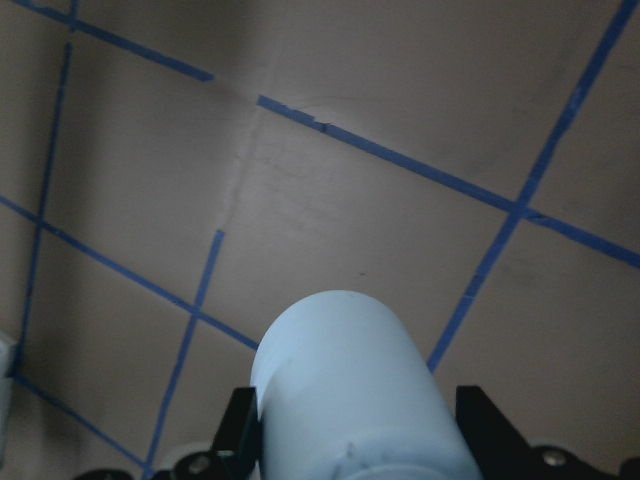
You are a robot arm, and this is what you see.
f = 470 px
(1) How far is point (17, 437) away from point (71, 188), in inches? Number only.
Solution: 16.6
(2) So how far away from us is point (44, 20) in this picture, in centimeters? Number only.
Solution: 50.1
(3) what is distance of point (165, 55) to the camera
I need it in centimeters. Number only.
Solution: 45.7
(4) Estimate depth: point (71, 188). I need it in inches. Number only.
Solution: 21.3
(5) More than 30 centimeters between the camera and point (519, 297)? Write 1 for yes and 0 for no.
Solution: 1
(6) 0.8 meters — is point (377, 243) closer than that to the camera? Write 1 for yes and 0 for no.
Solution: 1
